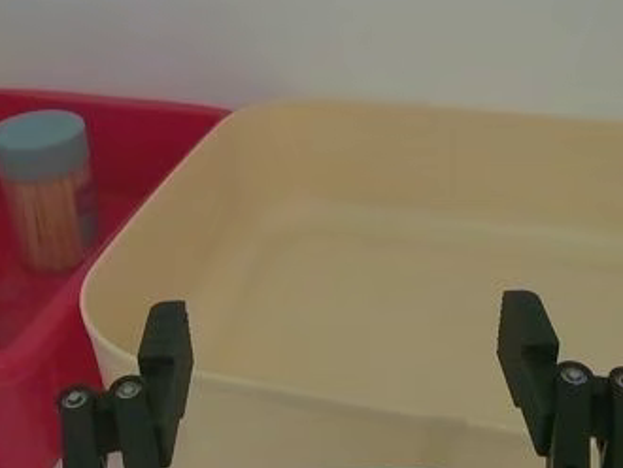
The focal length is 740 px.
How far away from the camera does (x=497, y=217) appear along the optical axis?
0.451m

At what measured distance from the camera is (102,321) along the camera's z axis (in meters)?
0.293

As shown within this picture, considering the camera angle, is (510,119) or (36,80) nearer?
(510,119)

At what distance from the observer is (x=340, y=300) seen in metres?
0.407

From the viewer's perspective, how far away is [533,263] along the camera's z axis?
16.96 inches

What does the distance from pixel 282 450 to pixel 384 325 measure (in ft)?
0.560

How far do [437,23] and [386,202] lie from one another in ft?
0.372

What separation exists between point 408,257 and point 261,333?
0.102 meters

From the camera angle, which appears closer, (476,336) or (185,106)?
(476,336)

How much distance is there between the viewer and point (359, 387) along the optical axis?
35.8 cm

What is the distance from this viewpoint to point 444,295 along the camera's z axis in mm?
410

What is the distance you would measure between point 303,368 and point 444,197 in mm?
150

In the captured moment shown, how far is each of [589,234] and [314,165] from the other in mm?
170

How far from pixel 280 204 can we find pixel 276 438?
0.835 feet

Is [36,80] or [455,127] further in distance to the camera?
[36,80]

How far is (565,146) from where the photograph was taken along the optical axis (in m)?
0.431

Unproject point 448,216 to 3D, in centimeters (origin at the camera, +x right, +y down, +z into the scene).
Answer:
(8.4, -1.2, 45.7)

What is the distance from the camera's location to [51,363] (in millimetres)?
295

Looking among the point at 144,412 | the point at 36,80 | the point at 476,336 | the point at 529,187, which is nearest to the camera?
the point at 144,412

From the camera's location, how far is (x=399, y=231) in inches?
17.90

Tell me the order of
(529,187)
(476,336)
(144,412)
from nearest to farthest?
(144,412) → (476,336) → (529,187)

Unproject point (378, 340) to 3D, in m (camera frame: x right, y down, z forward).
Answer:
(0.034, 0.053, 0.382)

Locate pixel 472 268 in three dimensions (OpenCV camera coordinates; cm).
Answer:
(9.2, 1.9, 42.7)
